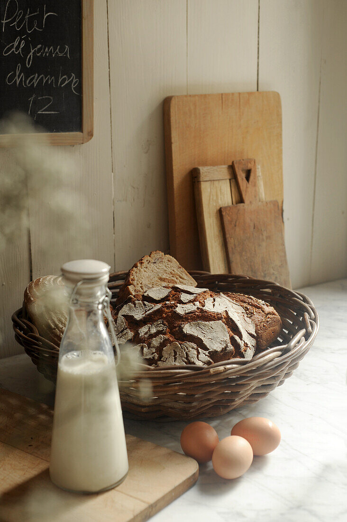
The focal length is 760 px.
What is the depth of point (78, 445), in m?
0.826
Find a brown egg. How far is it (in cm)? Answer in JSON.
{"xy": [259, 434], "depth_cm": 92.4}
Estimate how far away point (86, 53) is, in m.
1.197
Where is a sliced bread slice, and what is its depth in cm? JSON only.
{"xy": [154, 275], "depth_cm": 119.5}
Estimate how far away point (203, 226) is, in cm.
138.0
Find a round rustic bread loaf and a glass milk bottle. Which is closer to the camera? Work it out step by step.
Round rustic bread loaf: pixel (185, 326), depth ≈ 99.2 cm
Glass milk bottle: pixel (87, 389), depth ≈ 81.9 cm
Compare the depths: 81.9 < 99.2
Answer: glass milk bottle
